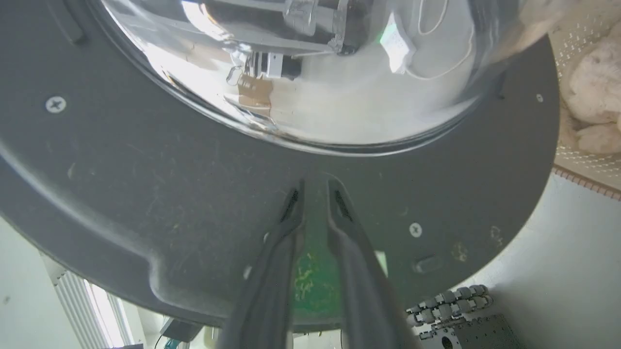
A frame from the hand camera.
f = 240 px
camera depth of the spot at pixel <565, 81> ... 298 millimetres.
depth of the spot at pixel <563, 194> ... 387 millimetres.
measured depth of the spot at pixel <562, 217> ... 390 millimetres.
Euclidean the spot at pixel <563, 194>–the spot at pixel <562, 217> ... 40 millimetres.
